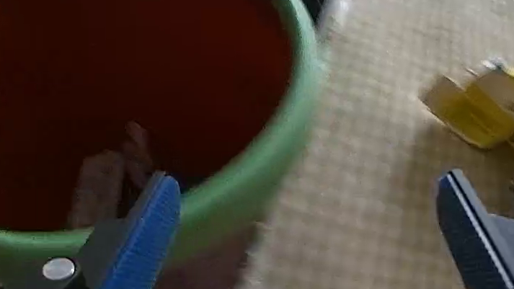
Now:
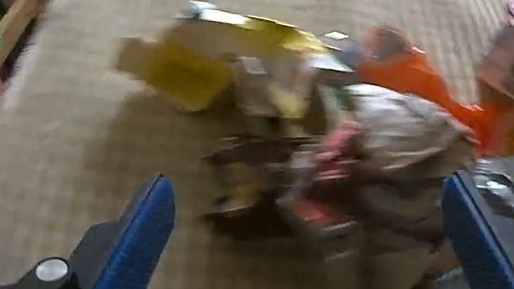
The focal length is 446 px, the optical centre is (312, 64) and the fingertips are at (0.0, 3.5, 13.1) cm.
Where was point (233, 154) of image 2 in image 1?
out of view
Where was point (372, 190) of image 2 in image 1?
out of view
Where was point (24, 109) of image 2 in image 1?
[326, 124]
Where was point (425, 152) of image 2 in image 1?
out of view
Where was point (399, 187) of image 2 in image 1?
out of view
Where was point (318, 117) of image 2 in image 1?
out of view
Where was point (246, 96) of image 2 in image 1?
out of view
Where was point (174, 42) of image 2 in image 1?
[477, 87]
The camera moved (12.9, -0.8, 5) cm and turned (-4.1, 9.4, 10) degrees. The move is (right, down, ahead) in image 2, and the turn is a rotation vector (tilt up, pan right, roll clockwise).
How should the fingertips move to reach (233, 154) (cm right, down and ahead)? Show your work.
In image 1: out of view, so can't triangulate
Depth: about 19.7 cm
Right of the camera: about -3.6 cm
Down from the camera: about 4.1 cm
Offset = (right, down, depth) - fingertips = (-3.6, 4.1, 19.7) - (0.0, 3.5, 13.1) = (-3.6, 0.6, 6.6) cm
Would the fingertips close on that exact spot? no
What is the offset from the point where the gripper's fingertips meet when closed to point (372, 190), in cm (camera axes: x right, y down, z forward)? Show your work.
In image 1: out of view, so can't triangulate
Depth: about 15.4 cm
Right of the camera: about 2.1 cm
Down from the camera: about 4.5 cm
Offset = (right, down, depth) - fingertips = (2.1, 4.5, 15.4) - (0.0, 3.5, 13.1) = (2.1, 1.0, 2.3) cm
Would the fingertips close on that exact spot? no
